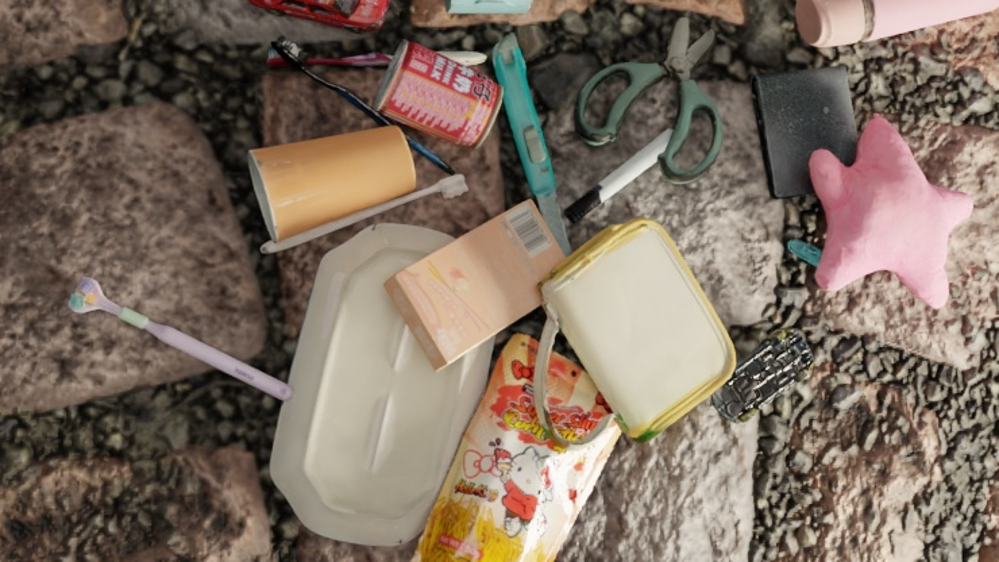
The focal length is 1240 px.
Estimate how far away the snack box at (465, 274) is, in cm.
102.9
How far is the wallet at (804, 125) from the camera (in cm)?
116.4
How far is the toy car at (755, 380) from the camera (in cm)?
110.2
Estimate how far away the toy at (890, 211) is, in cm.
113.7
